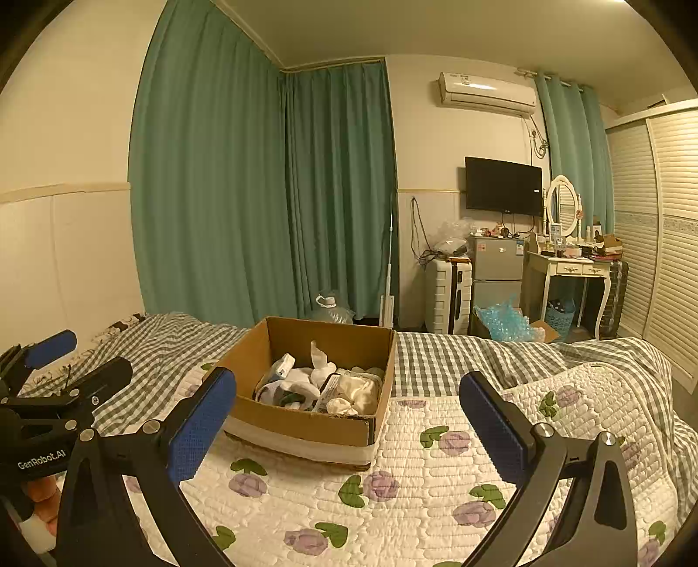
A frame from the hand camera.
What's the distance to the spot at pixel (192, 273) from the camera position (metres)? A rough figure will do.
1.1 m.
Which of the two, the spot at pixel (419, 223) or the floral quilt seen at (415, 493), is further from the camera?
The spot at pixel (419, 223).
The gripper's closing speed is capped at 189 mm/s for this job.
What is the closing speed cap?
189 mm/s
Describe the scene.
A bedroom is seen from over a bed with a flower-patterned quilt and checked bedding, with dark gripper jaws in the foreground. An open carton holding pale, crumpled items sits on the bed. Behind it are green curtains, a wall-mounted TV, an air conditioner, a small fridge, a suitcase and a white dressing table with a mirror.
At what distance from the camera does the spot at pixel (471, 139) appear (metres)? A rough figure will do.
1.8 m.
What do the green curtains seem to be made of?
They seem to be made of fabric.
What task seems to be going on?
It looks like soft, pale items are being sorted or moved into or out of an open box on the bed.
